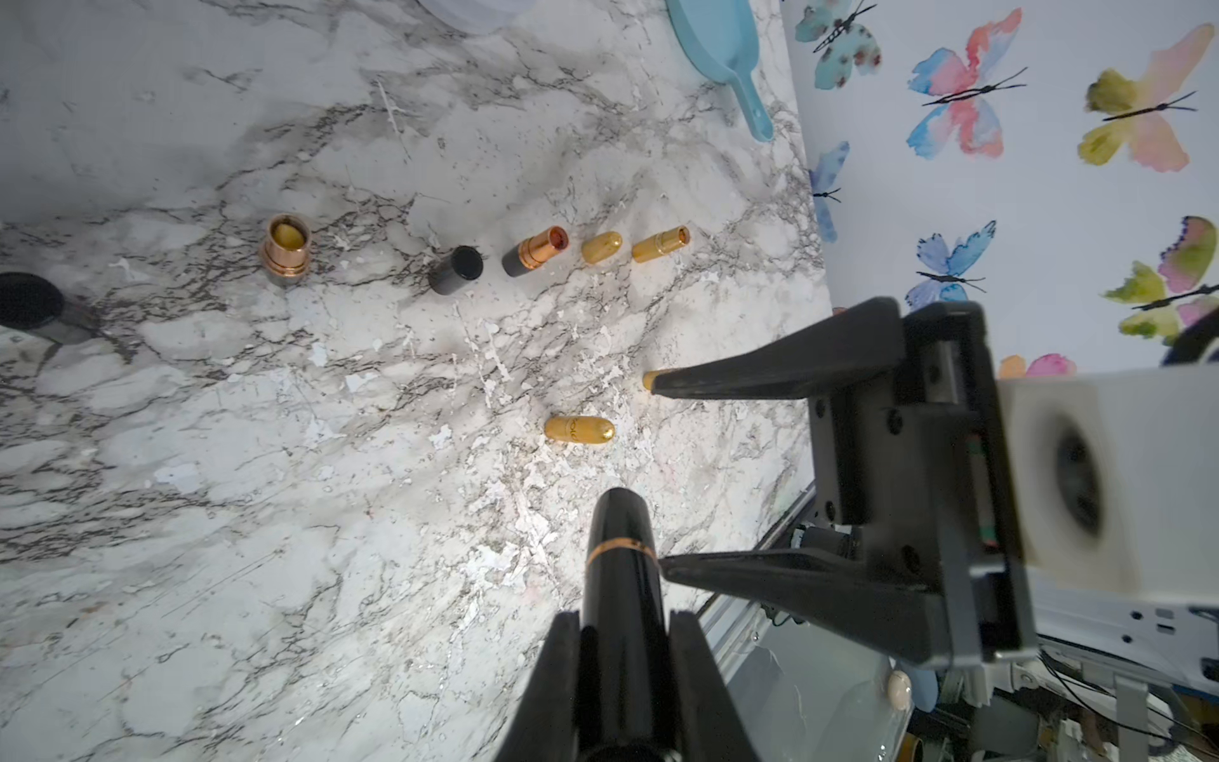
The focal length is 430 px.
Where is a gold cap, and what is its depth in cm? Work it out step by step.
Pixel: (666, 242)
Edge pixels: (632, 255), (689, 233)
Apparent size = √((689 − 632)² + (255 − 233)²) = 61 px
Actual size ≈ 5.7 cm
Distance = focal length × actual size / apparent size = 430 × 5.7 / 61 = 40.2 cm
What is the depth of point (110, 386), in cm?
19.7
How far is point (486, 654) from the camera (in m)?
0.305
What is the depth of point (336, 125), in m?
0.256
